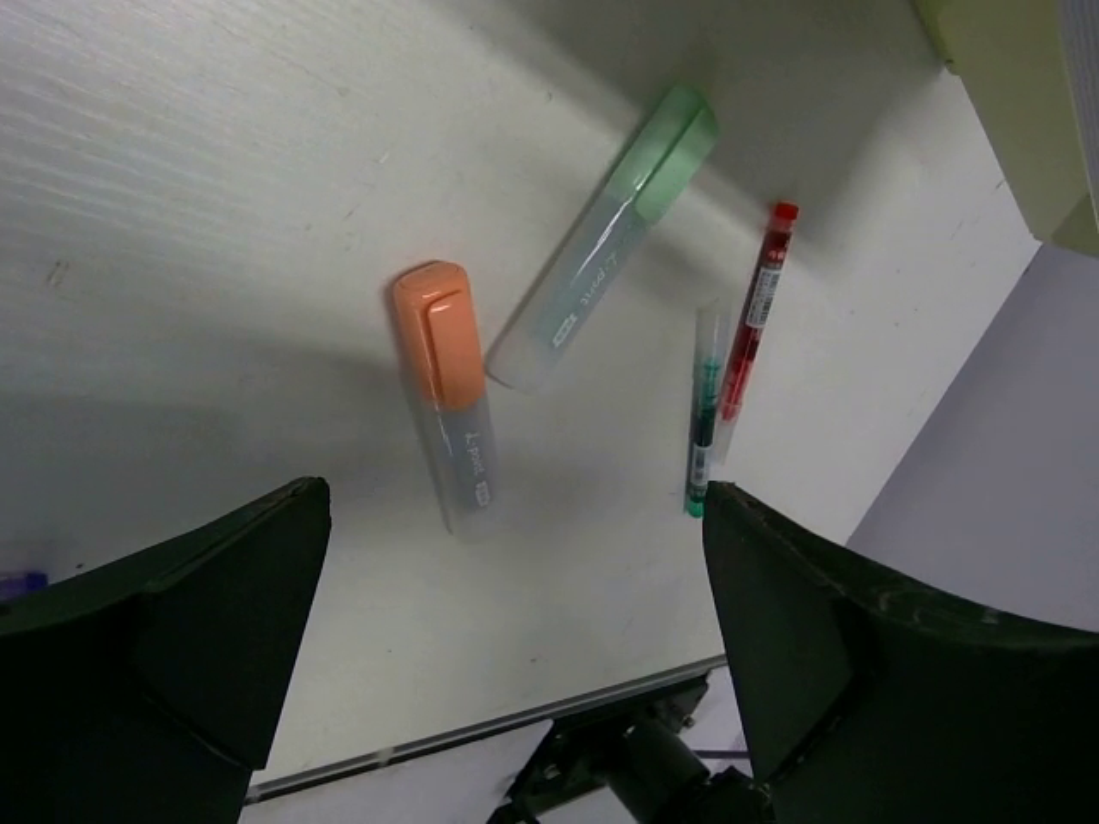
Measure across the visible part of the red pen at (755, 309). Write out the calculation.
Actual size ≈ 13.3 cm
Edge pixels: (714, 452), (787, 203)
Size in the image = √((787 - 714)² + (452 - 203)²) = 259 px
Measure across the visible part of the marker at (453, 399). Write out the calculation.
Actual size ≈ 2.0 cm
Edge pixels: (423, 406), (484, 394)
Size in the image = √((484 - 423)² + (406 - 394)²) = 62 px
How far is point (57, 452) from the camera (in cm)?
16.6
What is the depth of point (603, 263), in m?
0.232
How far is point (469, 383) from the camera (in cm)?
21.8
